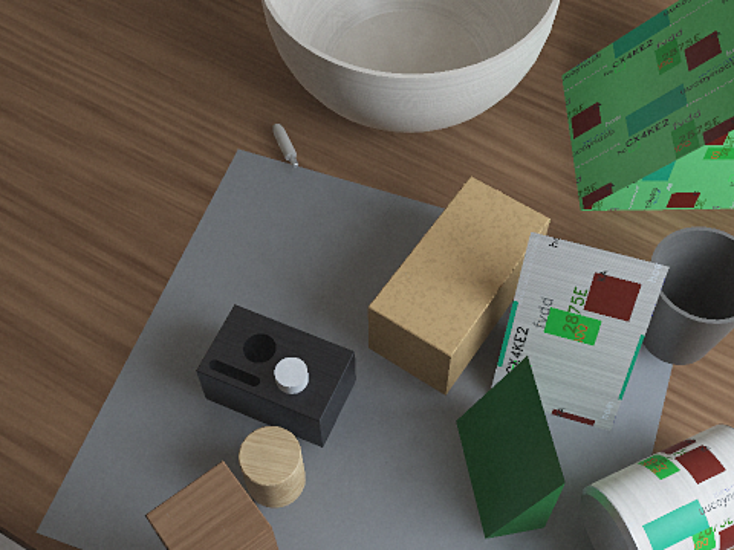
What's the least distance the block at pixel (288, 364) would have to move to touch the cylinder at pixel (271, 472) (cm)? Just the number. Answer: 1.4
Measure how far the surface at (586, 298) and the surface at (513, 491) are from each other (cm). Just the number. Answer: 13.7
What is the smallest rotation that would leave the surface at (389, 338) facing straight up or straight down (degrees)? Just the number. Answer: 90
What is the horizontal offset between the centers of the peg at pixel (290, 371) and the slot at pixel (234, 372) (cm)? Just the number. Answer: 4.1
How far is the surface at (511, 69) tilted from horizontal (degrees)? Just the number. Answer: 85
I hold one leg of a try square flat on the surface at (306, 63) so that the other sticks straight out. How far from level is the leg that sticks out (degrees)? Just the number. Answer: 3
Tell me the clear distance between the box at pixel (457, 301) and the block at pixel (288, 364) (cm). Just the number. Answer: 2.7
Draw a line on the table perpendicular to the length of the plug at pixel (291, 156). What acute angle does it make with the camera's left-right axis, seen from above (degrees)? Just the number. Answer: 22
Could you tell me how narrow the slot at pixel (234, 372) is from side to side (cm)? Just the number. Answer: 0.8
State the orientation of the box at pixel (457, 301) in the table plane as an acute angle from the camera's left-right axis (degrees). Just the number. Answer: 55
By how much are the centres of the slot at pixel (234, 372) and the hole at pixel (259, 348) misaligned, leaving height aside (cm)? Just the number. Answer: 2.5
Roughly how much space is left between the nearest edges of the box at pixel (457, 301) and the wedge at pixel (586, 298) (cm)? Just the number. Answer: 0.9
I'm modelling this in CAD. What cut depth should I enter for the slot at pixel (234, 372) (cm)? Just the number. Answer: 1.2
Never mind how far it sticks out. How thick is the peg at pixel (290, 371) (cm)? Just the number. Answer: 2.2
